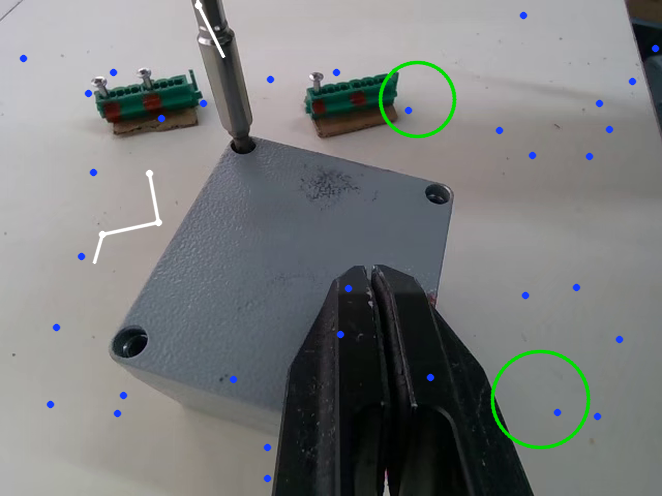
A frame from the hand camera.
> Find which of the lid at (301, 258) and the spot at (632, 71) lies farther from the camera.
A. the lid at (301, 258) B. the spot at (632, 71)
B
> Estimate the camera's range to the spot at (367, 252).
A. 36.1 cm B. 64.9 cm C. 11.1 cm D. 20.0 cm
C
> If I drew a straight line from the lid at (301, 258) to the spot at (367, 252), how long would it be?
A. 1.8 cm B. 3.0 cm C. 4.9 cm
A
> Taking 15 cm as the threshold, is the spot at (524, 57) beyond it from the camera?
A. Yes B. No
A
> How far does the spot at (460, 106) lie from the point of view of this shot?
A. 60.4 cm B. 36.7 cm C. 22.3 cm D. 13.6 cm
C
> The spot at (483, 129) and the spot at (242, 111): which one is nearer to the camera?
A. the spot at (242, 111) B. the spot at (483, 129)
A
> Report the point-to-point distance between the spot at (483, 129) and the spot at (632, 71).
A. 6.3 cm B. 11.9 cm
B
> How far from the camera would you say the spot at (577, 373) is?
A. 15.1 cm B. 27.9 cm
A
